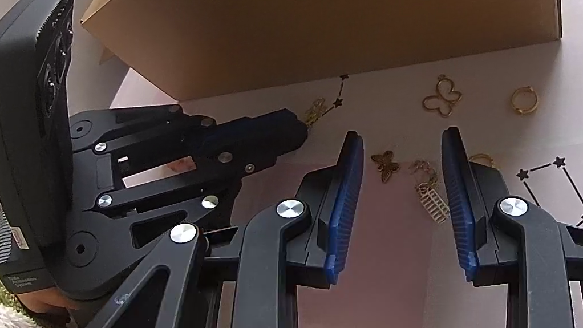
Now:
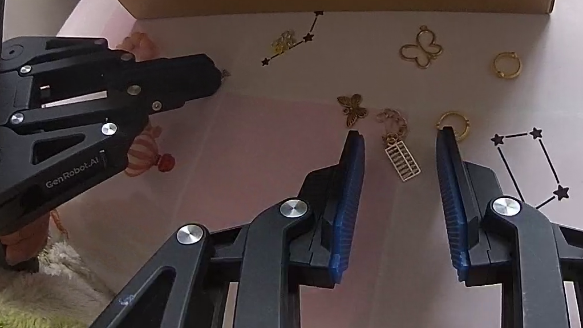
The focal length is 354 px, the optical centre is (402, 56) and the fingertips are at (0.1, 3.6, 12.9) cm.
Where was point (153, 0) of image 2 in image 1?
[188, 82]
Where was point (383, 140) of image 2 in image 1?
[416, 191]
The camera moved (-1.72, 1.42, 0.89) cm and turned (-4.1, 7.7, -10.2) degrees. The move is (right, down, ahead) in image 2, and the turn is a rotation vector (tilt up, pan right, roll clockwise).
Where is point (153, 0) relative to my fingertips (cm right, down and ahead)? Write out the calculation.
Match in image 1: (188, 82)
Lens distortion: too large to triangulate
Depth ≈ 22.5 cm
Right of the camera ≈ -19.7 cm
Down from the camera ≈ -4.5 cm
From the fingertips = (right, down, depth) − fingertips = (-19.7, -4.5, 22.5) − (0.1, 3.6, 12.9) = (-19.8, -8.1, 9.6) cm
Between the fingers? no
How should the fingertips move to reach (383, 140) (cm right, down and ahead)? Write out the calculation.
Match in image 1: (416, 191)
Lens distortion: small
Without the rotation = (416, 191) rotated by (4.1, -7.7, 10.2) degrees = (347, 160)
Parallax in x = 347 − 383 = -36 px
Pixels from centre = 347 − 402 = -55 px
Depth = (focal length × move right − pixels from centre × move ahead) ÷ parallax = (354 × (-1.72) − (-55) × 0.89) ÷ (-36) = (-608.88 − (-48.95)) ÷ (-36) = -559.93 ÷ (-36) = 15.6 cm
Right of the camera = (x − centre x) × depth ÷ focal length = (383 − 402) × 15.6 ÷ 354 = -0.8 cm
Down from the camera = (y − centre y) × depth ÷ focal length = (140 − 56) × 15.6 ÷ 354 = 3.7 cm
From the fingertips = (right, down, depth) − fingertips = (-0.8, 3.7, 15.6) − (0.1, 3.6, 12.9) = (-0.9, 0.1, 2.7) cm
Between the fingers? no
